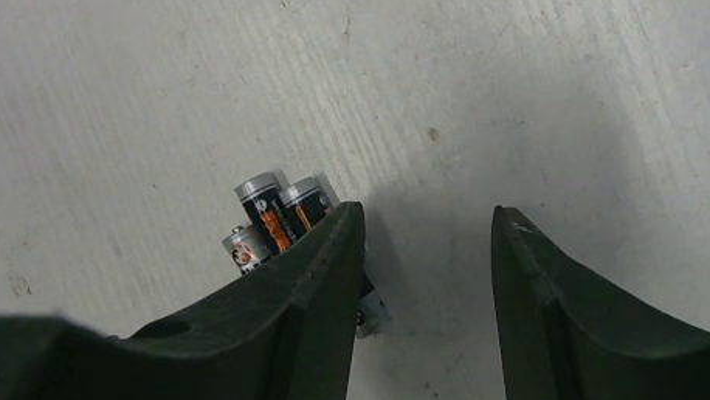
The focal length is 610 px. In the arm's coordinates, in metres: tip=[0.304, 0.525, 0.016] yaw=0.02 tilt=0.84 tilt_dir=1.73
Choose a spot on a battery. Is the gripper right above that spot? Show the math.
Battery: pixel (245, 245)
Where the gripper would land: (428, 216)
Offset right in the picture ≈ -0.046 m
Offset up in the picture ≈ -0.007 m
Picture right, in the arm's axes = (cos(yaw), sin(yaw)) = (cos(0.02), sin(0.02)) = (1.000, 0.020)
Picture up, in the arm's axes = (-sin(yaw), cos(yaw)) = (-0.020, 1.000)
Move = offset right × picture right + offset up × picture up = -0.046 × (1.000, 0.020) + (-0.007) × (-0.020, 1.000) = (-0.046, -0.008) m
Goal = tip + move = (0.304, 0.525) + (-0.046, -0.008) = (0.258, 0.517) m
Length of the move = √((-0.046)² + (-0.008)²) = 0.047 m
Lined up (within 0.02 m)? 0.047 ≥ 0.02, so no
